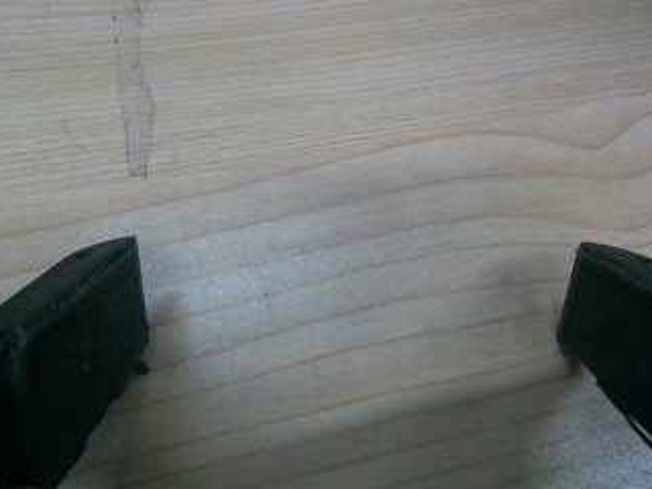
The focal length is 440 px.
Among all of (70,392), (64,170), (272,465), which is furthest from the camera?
(64,170)

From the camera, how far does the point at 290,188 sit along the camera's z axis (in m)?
0.12

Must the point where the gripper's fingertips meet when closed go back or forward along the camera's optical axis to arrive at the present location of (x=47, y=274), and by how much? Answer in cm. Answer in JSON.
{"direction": "back", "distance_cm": 3.9}

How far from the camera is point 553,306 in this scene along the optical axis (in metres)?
0.11

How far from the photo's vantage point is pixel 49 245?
0.361ft

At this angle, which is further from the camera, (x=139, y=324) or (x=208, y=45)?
(x=208, y=45)

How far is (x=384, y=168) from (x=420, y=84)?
0.03m

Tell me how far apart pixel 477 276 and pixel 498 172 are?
33 mm

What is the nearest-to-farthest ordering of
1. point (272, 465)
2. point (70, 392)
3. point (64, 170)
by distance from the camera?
point (70, 392) < point (272, 465) < point (64, 170)

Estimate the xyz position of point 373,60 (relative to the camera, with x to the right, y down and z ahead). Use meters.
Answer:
(0.015, -0.058, 0.140)

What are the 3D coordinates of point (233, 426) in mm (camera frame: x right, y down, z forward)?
(-20, 40, 97)

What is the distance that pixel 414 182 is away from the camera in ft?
0.41

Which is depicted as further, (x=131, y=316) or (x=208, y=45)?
(x=208, y=45)

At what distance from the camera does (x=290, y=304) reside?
0.11 meters

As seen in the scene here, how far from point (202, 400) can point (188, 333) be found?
1.6 cm

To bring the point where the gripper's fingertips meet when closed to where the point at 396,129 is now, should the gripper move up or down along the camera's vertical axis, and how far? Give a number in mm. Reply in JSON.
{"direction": "up", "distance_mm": 41}

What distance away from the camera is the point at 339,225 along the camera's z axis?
4.60 inches

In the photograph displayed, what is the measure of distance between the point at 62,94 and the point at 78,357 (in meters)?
0.09

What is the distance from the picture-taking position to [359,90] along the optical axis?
0.14 meters

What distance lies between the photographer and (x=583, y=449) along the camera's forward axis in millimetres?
99

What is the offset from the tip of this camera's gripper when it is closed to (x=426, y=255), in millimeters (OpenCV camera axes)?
(20, -5, 1)

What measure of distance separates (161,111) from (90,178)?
0.093ft

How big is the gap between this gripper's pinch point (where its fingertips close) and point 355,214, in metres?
0.02

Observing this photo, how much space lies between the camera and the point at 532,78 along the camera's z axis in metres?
0.14

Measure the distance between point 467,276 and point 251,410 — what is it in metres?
0.06

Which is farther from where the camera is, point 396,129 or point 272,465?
point 396,129

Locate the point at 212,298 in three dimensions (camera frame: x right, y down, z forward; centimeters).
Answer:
(-2.8, 1.3, 10.8)
